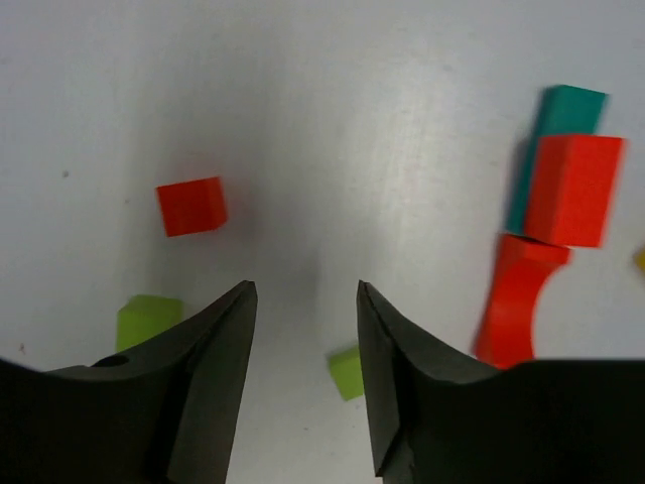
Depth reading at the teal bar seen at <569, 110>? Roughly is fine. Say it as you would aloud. Eight inches.
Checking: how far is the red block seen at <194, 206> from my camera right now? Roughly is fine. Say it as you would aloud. Seven inches.
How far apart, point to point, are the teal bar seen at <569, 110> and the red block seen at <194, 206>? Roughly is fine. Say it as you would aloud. Seven inches.
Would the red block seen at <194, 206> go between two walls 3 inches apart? Yes.
